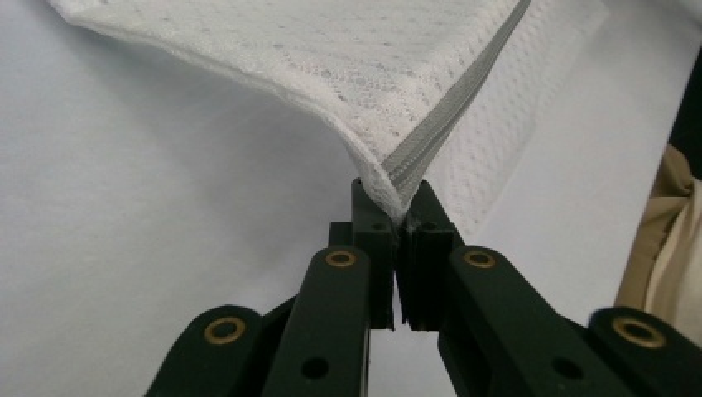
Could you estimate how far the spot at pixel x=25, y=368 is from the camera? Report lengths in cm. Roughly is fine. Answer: 9 cm
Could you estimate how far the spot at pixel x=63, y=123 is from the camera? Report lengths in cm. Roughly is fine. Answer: 11 cm
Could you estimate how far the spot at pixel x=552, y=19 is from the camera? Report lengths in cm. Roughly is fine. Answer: 22 cm
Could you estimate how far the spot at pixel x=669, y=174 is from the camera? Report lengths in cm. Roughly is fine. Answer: 22 cm
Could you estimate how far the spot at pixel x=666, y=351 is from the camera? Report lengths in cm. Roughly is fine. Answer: 5 cm
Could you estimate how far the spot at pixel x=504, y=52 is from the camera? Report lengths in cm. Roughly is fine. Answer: 20 cm
